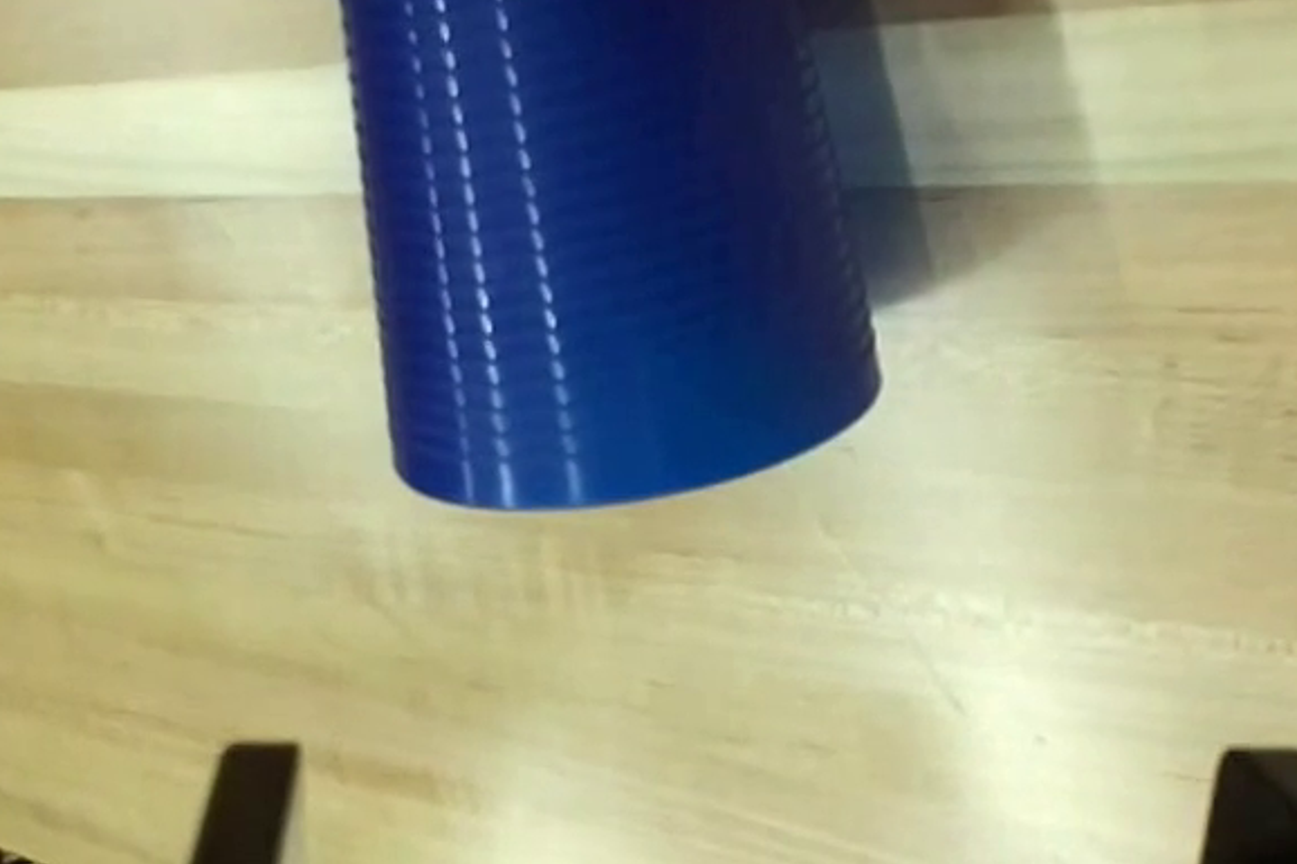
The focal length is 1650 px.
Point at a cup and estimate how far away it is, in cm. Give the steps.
Location: (606, 209)
Endpoints: (361, 177), (826, 132)
Span in the image = √((826 − 361)² + (177 − 132)²) = 467 px
True span ≈ 6.9 cm
Distance from the camera = focal length × true span ÷ span in the image = 1650 × 6.9 ÷ 467 = 24.4 cm
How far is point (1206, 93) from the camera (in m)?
0.238
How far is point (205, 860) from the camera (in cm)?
13.1
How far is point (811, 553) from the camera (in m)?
0.327
